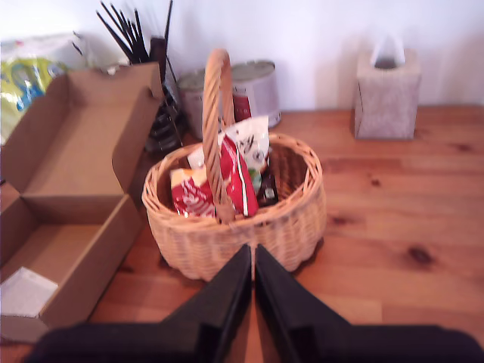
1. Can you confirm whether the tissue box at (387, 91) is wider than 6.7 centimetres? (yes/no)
Yes.
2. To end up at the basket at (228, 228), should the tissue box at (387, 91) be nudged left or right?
Left.
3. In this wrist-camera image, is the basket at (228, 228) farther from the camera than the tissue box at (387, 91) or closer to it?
Closer.
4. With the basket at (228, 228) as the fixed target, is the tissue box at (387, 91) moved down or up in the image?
Down.
